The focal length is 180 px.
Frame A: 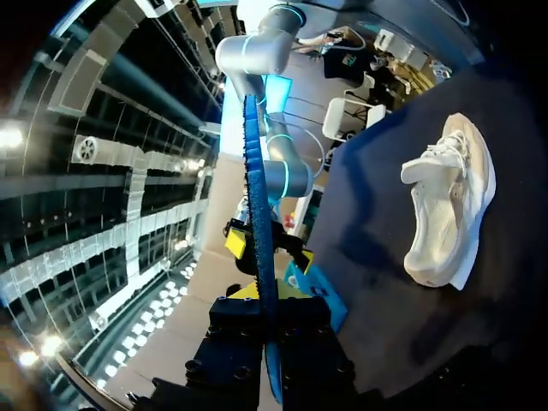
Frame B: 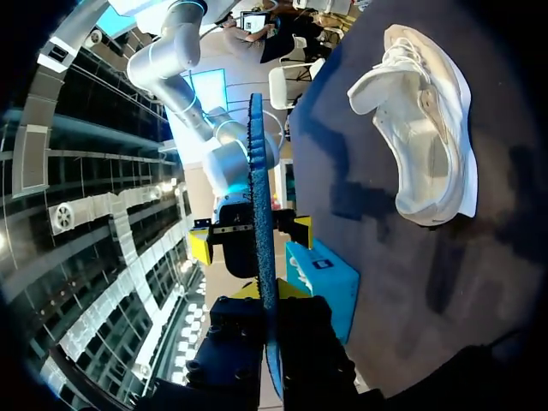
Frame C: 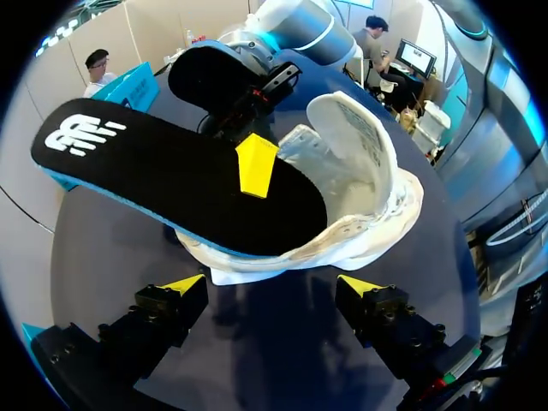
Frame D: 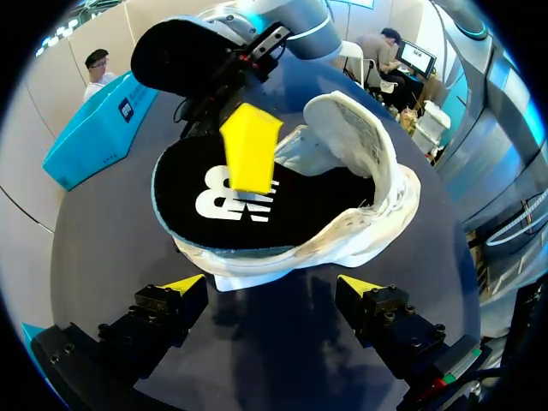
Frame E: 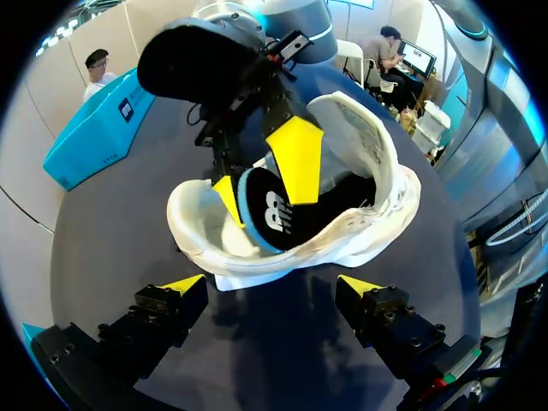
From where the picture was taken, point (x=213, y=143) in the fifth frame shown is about 13 centimeters away.
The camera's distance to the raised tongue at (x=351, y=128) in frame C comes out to 10 centimeters.
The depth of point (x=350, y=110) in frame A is 182 centimeters.
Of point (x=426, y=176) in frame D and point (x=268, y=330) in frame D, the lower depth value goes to point (x=268, y=330) in frame D.
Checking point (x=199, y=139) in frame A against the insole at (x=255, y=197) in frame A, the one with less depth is the insole at (x=255, y=197) in frame A.
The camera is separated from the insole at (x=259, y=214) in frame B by 7 centimeters.
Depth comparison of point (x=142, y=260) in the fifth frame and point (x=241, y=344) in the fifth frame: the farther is point (x=142, y=260) in the fifth frame.
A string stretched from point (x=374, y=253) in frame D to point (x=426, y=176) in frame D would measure 23 centimeters.
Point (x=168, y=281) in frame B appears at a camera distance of 516 centimeters.
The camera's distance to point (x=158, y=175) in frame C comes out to 8 centimeters.
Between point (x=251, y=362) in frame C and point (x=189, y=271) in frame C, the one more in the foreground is point (x=251, y=362) in frame C.
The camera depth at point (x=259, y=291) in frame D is 18 centimeters.
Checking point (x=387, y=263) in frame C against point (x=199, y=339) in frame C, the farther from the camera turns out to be point (x=387, y=263) in frame C.
